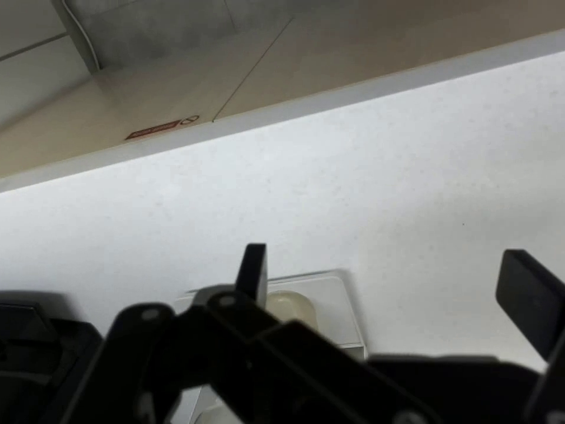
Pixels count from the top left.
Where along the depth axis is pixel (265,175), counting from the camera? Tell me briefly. Pixel (265,175) has a depth from the camera of 0.37 meters.
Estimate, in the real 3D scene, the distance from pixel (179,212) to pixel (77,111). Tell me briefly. The actual distance between pixel (179,212) and pixel (77,111) is close to 0.47 meters.
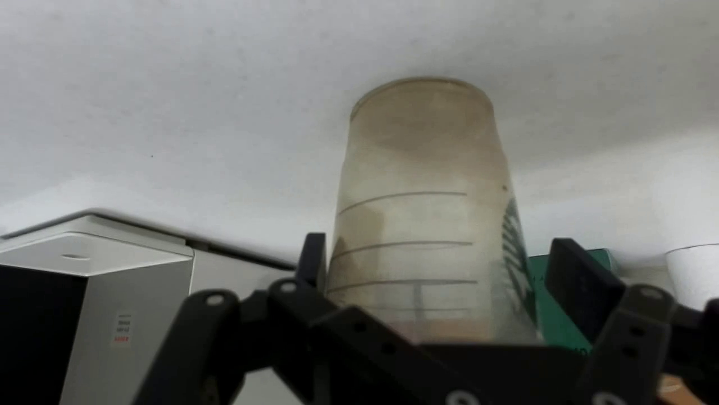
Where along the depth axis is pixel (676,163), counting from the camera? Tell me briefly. Pixel (676,163) has a depth from the camera of 0.24 meters.
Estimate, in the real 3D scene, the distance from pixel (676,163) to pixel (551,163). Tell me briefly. The actual distance between pixel (676,163) and pixel (551,163) is close to 0.07 meters.
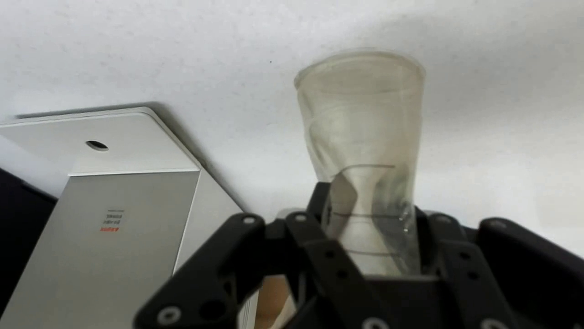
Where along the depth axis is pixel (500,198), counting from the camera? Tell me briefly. Pixel (500,198) has a depth from the camera of 0.41 meters.
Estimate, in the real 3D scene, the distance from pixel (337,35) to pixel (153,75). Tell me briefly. The actual distance between pixel (337,35) and pixel (153,75) is close to 0.16 meters.
